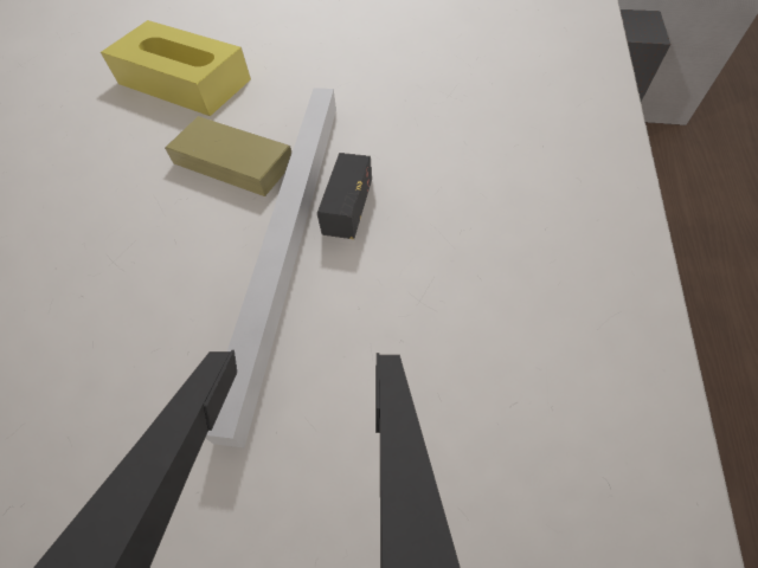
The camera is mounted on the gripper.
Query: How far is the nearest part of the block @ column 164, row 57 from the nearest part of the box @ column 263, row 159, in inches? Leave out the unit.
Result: 0.8
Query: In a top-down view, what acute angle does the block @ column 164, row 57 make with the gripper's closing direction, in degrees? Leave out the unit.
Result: 28
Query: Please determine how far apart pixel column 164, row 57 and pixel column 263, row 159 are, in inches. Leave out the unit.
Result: 5.9
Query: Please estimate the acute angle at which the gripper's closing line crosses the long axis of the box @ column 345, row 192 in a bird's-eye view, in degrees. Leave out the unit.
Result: 79
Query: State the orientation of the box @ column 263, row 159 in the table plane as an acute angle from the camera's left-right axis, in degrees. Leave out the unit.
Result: 26
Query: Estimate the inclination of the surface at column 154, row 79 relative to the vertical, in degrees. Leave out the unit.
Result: 0
